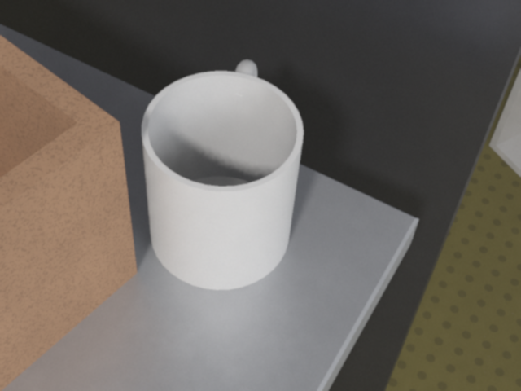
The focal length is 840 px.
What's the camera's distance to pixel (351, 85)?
Approximately 566 millimetres.

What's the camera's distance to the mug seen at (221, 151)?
Approximately 473 millimetres.

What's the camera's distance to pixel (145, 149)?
Approximately 395 millimetres.

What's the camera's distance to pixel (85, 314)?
Approximately 432 millimetres.

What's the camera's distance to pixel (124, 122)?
Approximately 518 millimetres.

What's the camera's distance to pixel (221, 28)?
Approximately 592 millimetres.

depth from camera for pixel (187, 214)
400 millimetres.

